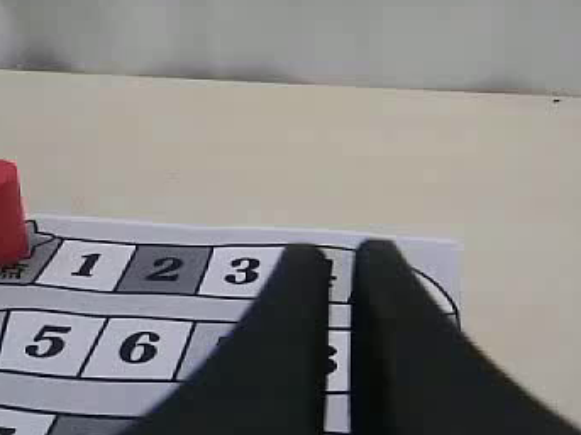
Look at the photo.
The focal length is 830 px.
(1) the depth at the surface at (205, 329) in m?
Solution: approximately 0.453 m
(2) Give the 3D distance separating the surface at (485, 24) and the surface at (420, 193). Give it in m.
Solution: approximately 0.196 m
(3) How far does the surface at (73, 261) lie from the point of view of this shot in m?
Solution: approximately 0.504 m
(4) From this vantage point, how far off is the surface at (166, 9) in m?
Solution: approximately 0.706 m
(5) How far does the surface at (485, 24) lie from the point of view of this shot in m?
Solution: approximately 0.678 m
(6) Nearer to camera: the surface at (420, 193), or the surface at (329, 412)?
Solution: the surface at (329, 412)
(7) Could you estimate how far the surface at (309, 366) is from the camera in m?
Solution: approximately 0.085 m
